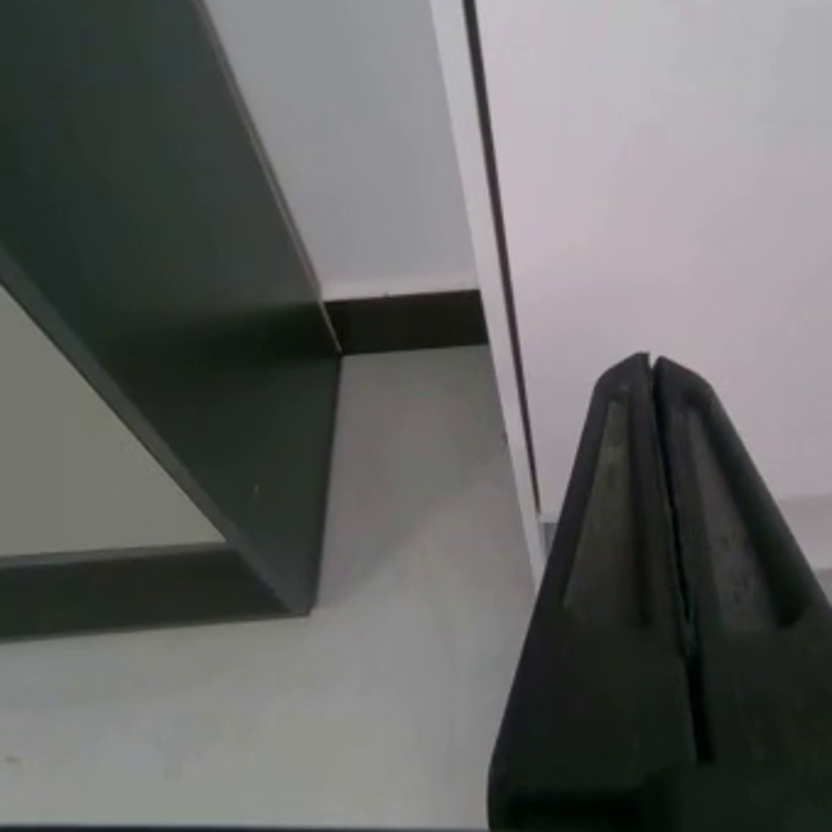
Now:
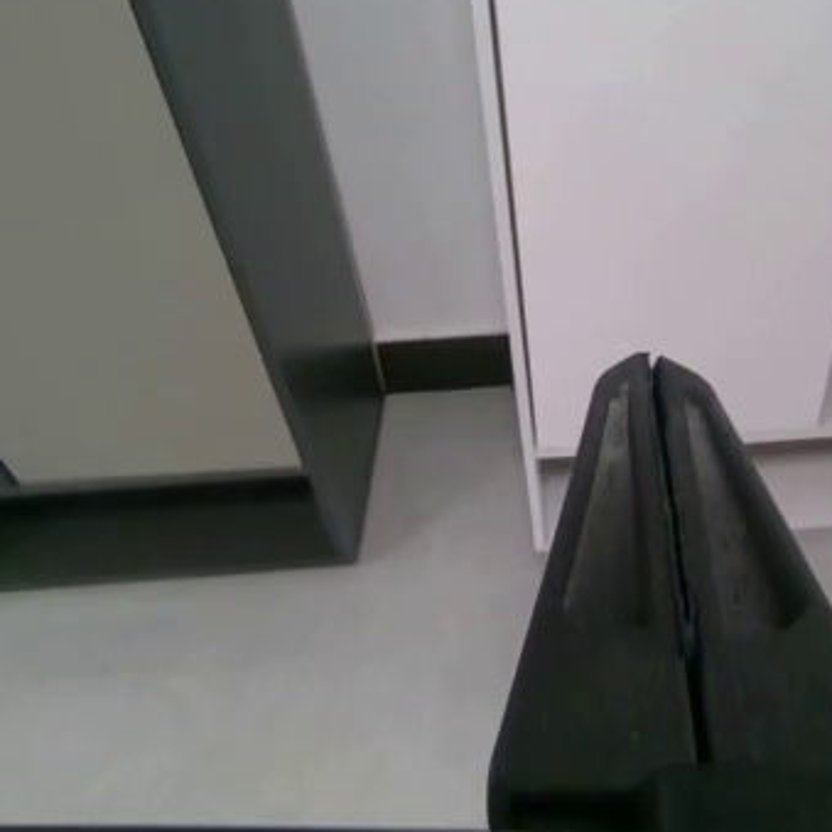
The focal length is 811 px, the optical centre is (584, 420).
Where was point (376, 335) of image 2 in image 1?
[324, 293]
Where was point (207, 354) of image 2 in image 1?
[56, 435]
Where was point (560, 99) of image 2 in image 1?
[590, 87]
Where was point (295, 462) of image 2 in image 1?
[214, 533]
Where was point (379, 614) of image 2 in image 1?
[344, 679]
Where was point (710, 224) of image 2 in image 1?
[816, 261]
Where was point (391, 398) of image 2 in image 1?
[349, 361]
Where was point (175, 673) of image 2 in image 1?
[95, 763]
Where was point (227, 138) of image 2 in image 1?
[15, 127]
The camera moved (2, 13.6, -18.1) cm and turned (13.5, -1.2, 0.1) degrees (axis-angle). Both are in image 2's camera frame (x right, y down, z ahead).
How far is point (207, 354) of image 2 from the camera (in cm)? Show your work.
In image 1: (56, 435)
Lens distortion: small
Corrected for the turn = (56, 435) rotated by (-13.5, 1.2, -0.1) degrees = (63, 630)
Disparity in y = 630 − 354 = 276 px
Pixels from centre = 630 − 420 = 210 px
Depth = (focal length × move down − pixels from centre × move ahead) / disparity = (811 × 13.6 − 210 × (-18.1)) / 276 = (11029.6 − (-3801)) / 276 = 14830.6 / 276 = 53.7 cm
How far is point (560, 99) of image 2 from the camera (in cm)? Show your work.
In image 1: (590, 87)
Lens distortion: small
Corrected for the turn = (590, 87) rotated by (-13.5, 1.2, -0.1) degrees = (606, 294)
Disparity in y = 294 − 99 = 195 px
Pixels from centre = 294 − 420 = -126 px
Depth = (focal length × move down − pixels from centre × move ahead) / disparity = (811 × 13.6 − (-126) × (-18.1)) / 195 = (11029.6 − 2280.6) / 195 = 8749 / 195 = 44.9 cm
